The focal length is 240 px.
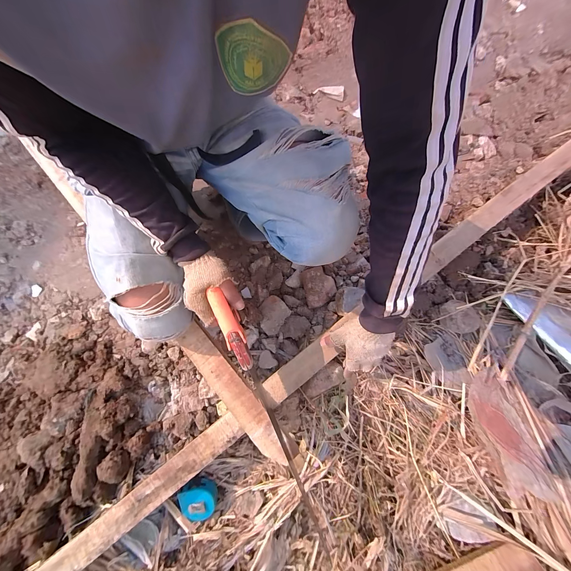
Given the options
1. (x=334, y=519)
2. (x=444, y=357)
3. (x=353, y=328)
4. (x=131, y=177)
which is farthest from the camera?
(x=444, y=357)

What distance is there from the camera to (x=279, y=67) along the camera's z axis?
0.775 feet

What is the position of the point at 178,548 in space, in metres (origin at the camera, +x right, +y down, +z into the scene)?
(-0.237, 0.585, 0.544)

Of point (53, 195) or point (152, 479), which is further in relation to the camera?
point (53, 195)

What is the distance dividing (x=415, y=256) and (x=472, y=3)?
7.72 inches

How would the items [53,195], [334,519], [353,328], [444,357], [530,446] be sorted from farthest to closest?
[53,195], [444,357], [334,519], [530,446], [353,328]

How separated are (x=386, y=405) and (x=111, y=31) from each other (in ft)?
2.33

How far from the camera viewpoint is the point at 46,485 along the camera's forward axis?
533 millimetres

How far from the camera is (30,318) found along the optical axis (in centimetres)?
65.0

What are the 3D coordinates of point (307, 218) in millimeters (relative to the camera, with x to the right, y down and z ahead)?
(26, -79, 290)

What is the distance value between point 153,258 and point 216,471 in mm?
513

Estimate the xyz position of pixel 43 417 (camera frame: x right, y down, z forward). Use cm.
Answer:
(-55.1, 30.1, 55.8)

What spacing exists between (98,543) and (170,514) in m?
0.13

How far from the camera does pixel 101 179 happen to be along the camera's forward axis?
1.060ft

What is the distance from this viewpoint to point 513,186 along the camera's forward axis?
0.58 m

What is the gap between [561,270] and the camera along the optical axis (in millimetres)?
513

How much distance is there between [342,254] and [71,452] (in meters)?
0.73

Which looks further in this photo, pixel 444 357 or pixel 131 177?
pixel 444 357

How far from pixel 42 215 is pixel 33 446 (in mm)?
604

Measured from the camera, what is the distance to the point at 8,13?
15.6cm

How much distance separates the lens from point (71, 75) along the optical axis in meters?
0.20

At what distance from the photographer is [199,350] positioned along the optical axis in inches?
20.15

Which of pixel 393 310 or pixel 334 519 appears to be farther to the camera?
pixel 334 519
